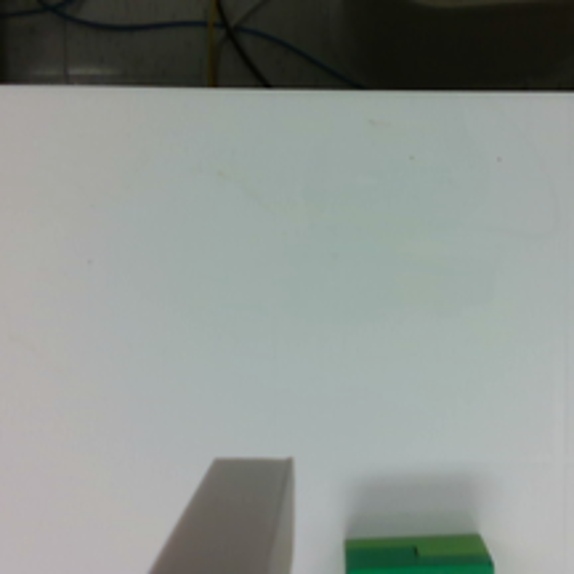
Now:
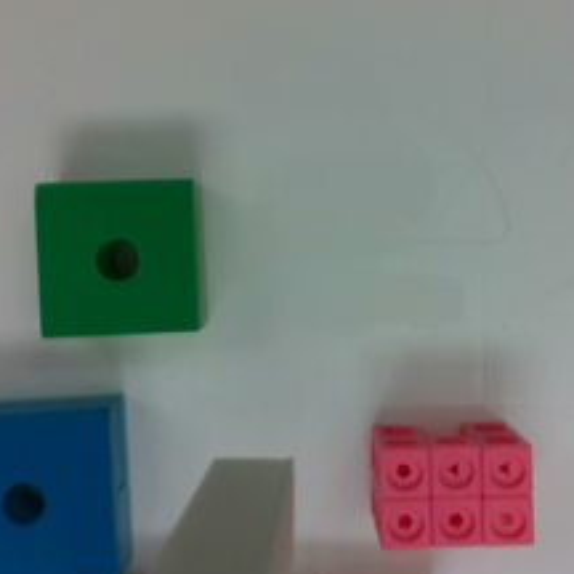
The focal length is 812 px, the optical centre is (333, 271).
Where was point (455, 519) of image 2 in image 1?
out of view
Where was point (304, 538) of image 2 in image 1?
out of view
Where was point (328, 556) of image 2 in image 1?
out of view
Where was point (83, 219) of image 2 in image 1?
out of view
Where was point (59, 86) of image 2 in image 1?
[348, 445]
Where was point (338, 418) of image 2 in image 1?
out of view
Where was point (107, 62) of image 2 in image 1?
[393, 422]
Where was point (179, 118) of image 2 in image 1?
[460, 473]
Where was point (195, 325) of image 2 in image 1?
out of view
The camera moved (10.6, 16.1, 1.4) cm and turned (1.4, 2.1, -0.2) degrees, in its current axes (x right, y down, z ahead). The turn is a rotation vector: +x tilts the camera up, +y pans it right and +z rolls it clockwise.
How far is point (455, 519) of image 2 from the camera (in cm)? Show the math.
In image 1: out of view, so can't triangulate
Estimated depth ≈ 32.0 cm
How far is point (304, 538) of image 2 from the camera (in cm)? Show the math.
In image 1: out of view, so can't triangulate
Estimated depth ≈ 35.2 cm
